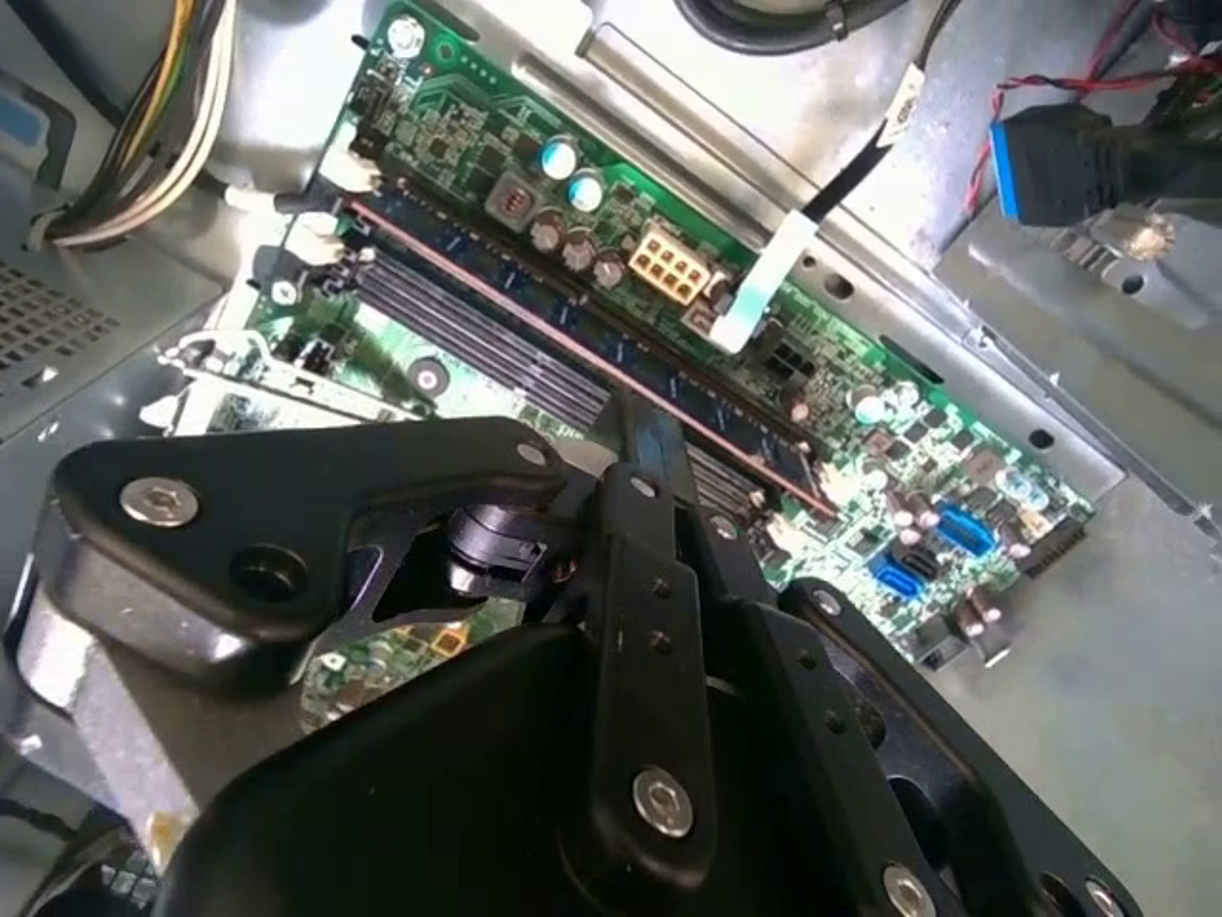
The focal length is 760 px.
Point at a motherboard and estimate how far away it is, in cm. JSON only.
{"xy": [516, 276], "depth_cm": 17.9}
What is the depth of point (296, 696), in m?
0.070
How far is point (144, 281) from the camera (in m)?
0.192
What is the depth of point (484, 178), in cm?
18.5
